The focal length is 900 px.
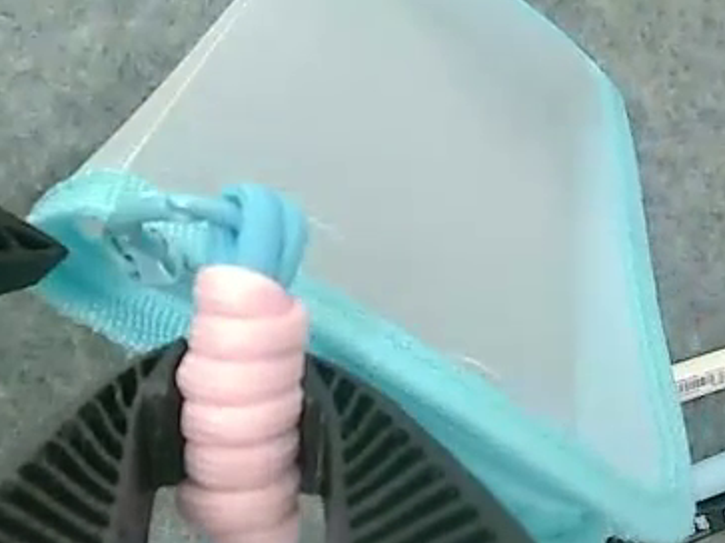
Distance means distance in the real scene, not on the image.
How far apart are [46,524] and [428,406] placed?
0.098 m

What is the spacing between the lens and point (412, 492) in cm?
10.4

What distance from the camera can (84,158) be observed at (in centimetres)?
27.0

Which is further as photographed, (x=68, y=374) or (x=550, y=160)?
(x=550, y=160)

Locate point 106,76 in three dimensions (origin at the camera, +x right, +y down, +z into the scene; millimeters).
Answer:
(-81, -62, 279)

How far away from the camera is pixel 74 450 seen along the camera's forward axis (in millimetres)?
106

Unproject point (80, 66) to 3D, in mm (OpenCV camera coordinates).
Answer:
(-89, -65, 278)

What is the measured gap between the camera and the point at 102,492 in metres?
0.101

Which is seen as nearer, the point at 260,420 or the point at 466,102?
the point at 260,420

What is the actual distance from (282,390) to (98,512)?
0.034m

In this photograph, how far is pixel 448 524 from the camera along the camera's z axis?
0.323 feet

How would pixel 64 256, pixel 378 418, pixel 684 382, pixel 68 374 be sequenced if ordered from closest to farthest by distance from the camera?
pixel 378 418 < pixel 64 256 < pixel 68 374 < pixel 684 382

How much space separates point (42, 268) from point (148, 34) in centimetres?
15.2

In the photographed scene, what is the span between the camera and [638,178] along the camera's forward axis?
0.318m

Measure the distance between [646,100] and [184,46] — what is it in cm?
16.8

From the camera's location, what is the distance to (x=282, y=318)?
0.418 feet

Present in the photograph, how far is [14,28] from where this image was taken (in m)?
0.276
